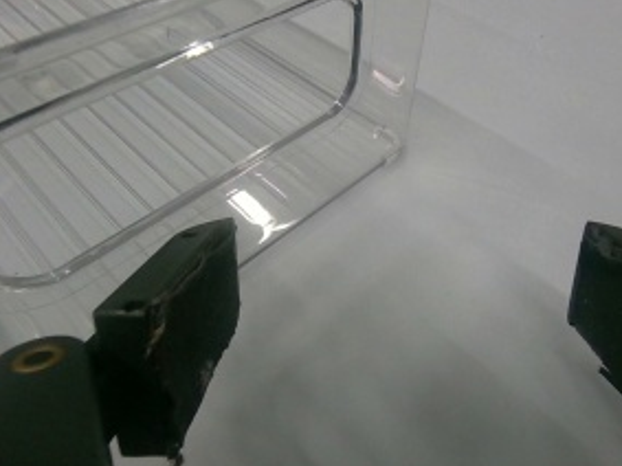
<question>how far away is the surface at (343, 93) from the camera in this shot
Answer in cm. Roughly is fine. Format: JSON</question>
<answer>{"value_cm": 19}</answer>
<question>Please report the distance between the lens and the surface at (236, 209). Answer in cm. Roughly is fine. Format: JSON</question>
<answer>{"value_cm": 16}</answer>
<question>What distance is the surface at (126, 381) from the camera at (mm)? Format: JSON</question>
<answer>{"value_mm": 70}</answer>
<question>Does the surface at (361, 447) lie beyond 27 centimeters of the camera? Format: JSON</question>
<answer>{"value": false}</answer>
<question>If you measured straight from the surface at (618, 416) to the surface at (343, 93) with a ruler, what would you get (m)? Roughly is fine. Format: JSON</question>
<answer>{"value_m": 0.14}</answer>
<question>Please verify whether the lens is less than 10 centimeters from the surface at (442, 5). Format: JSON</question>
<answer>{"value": false}</answer>
